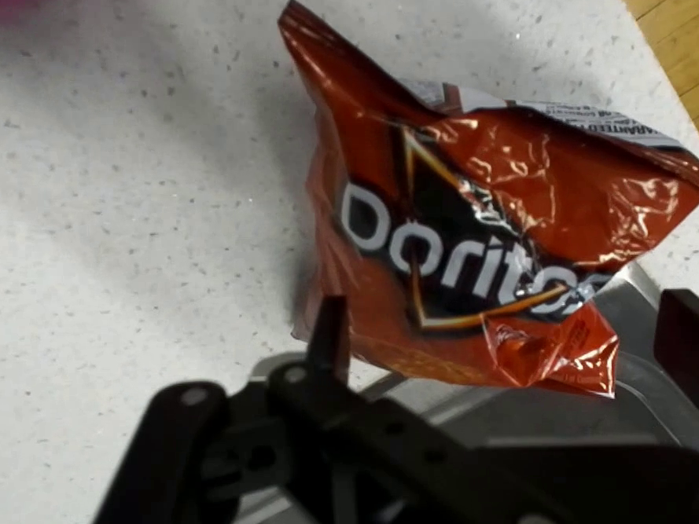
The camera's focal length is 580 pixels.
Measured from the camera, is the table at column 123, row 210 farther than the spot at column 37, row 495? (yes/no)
No.
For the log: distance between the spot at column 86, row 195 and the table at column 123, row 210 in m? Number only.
0.015
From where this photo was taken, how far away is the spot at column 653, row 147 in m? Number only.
0.171
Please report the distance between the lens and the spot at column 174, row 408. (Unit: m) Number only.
0.108
